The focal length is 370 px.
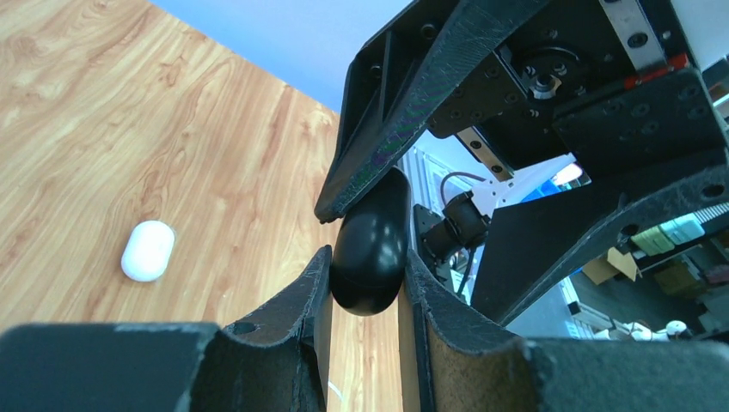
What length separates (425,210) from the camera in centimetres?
75.0

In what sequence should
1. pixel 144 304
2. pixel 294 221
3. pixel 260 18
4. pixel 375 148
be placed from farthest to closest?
pixel 260 18 → pixel 294 221 → pixel 144 304 → pixel 375 148

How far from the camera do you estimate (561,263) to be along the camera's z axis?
15.8 centimetres

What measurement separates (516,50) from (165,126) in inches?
18.96

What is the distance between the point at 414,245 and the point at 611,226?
0.529 meters

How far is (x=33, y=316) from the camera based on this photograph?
302 mm

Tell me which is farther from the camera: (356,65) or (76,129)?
(76,129)

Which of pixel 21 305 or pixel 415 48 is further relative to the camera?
pixel 21 305

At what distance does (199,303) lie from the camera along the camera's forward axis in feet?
1.275

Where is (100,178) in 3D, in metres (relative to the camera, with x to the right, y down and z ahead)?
(-0.295, -0.034, 0.401)

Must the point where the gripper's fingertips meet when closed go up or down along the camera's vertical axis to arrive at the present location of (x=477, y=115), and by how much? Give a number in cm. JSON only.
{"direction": "up", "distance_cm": 6.0}

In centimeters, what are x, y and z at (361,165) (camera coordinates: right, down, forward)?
(-0.3, -1.5, 12.5)

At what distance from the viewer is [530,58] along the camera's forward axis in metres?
0.151

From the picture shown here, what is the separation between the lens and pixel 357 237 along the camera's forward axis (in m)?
0.116

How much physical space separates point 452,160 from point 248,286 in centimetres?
65.5

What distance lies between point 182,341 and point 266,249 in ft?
1.526

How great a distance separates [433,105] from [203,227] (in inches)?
15.59

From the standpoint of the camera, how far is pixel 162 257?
0.371 metres

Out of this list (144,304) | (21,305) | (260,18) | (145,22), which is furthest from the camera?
(260,18)

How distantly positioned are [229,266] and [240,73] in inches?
15.43

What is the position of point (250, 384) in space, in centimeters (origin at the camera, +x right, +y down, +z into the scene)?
(-1.6, 2.4, 5.0)

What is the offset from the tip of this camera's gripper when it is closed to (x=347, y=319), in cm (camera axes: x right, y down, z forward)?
(-3.0, 12.9, 34.4)

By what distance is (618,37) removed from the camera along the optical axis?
0.442 feet

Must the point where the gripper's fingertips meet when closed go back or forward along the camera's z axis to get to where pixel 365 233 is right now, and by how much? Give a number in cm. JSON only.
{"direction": "back", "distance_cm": 3.4}

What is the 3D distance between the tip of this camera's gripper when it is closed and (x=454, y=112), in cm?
7.8

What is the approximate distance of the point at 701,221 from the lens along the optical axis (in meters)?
3.359

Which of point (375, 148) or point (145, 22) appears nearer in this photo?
point (375, 148)
